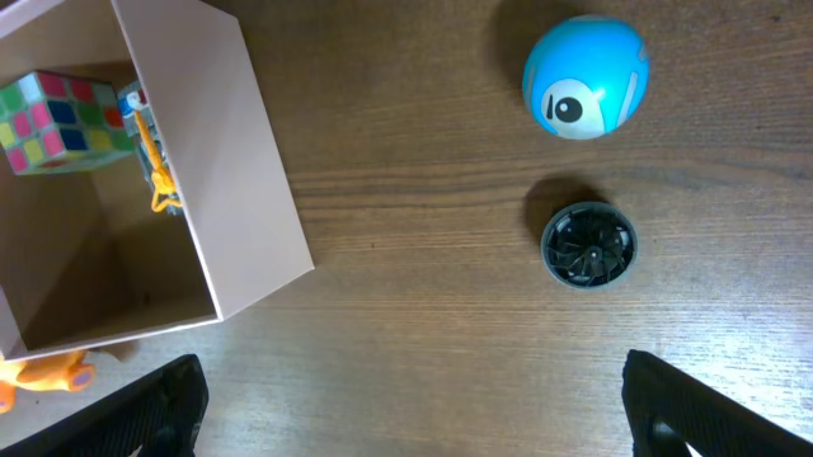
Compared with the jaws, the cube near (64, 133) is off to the left.
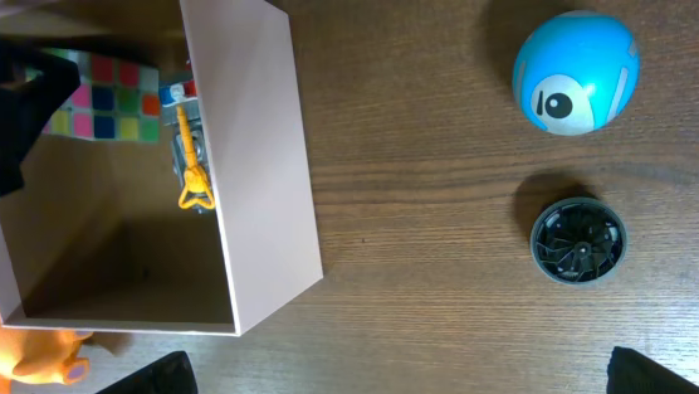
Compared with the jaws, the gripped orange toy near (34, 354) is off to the left.
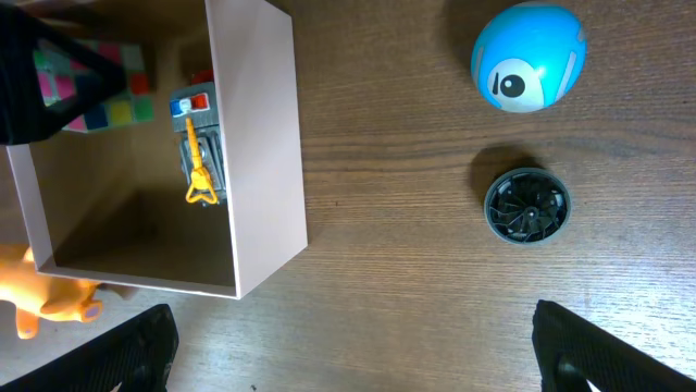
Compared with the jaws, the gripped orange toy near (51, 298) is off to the left.
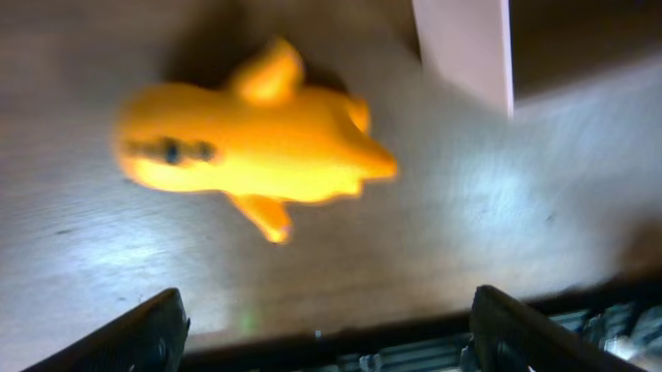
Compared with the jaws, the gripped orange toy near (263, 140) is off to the left.
